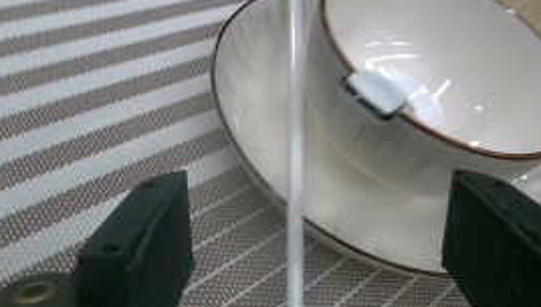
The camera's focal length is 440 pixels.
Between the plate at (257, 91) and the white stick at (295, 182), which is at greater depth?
The plate.

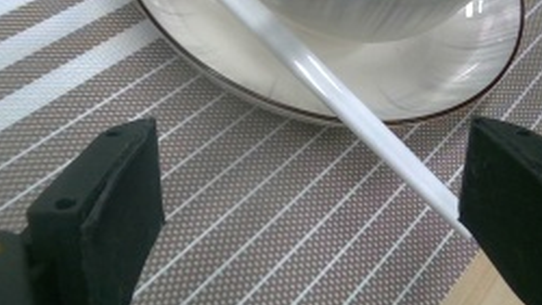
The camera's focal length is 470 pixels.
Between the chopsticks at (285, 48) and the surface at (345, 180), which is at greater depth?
The surface at (345, 180).

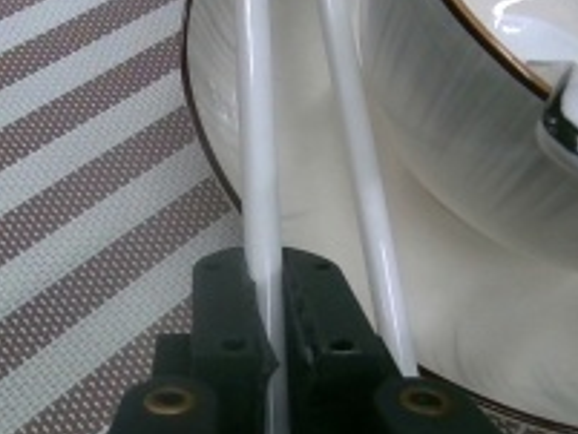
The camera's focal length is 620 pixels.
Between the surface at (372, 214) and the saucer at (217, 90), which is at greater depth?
The saucer at (217, 90).

